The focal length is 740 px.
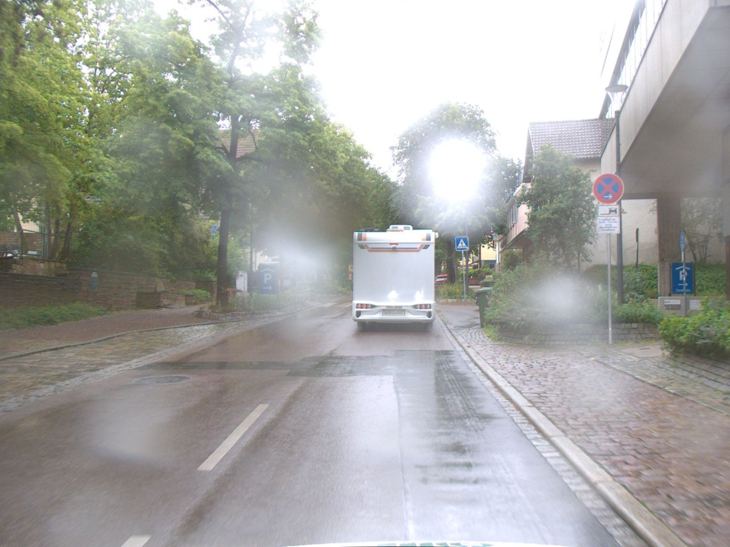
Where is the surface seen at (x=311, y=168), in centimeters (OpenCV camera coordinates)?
(-208, -393, 2890)

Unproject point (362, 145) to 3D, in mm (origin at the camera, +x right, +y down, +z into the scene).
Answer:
(-201, -8785, 53133)

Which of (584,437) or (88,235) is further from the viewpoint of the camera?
(88,235)

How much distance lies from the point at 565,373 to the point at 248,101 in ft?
53.4

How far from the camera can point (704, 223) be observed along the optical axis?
4178 centimetres

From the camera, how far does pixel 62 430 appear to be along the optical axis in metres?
7.53

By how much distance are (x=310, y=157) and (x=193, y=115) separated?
4.96 metres

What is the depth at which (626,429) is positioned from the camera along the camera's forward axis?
23.0 ft

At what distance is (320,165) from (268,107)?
3.22m

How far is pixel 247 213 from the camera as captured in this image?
28.6 meters

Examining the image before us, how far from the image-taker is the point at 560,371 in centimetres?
1122

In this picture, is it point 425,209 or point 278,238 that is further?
point 425,209

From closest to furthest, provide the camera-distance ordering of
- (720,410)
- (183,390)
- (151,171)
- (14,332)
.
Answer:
1. (720,410)
2. (183,390)
3. (14,332)
4. (151,171)

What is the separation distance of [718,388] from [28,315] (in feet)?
57.2

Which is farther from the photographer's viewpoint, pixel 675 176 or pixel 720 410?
pixel 675 176

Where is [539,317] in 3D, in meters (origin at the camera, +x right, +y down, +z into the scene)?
(3.67, 0.87, 15.39)

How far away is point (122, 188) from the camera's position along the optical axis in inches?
834

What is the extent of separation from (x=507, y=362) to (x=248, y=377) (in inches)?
178

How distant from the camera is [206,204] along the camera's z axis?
2760cm

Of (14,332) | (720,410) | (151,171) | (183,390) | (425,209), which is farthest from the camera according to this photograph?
(425,209)

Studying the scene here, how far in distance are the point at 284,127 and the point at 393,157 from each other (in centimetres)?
2498

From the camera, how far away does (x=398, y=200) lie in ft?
151

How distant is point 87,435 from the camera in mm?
7453
